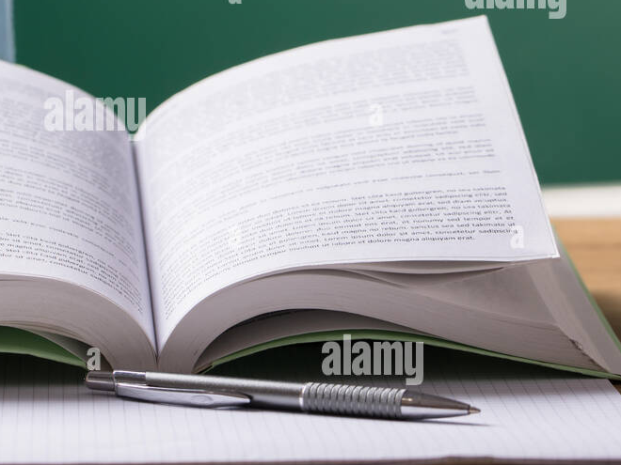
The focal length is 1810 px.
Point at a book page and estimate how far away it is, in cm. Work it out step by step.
Position in the image: (340, 162)
Edges: (145, 199), (519, 130)
Apparent size = sqrt((519 - 145)^2 + (199 - 130)^2) = 380 px
Physical size ≈ 13.9 cm
Distance = focal length * physical size / apparent size = 1810 * 13.9 / 380 = 66.2 cm
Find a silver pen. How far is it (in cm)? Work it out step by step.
Position in the image: (274, 394)
Edges: (87, 383), (475, 409)
Apparent size = sqrt((475 - 87)^2 + (409 - 383)^2) = 389 px
Physical size ≈ 12.9 cm
Distance = focal length * physical size / apparent size = 1810 * 12.9 / 389 = 60.0 cm
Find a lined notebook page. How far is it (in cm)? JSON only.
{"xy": [159, 438], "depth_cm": 57.1}
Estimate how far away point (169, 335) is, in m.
0.615
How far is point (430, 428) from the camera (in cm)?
57.6
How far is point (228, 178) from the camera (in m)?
0.669
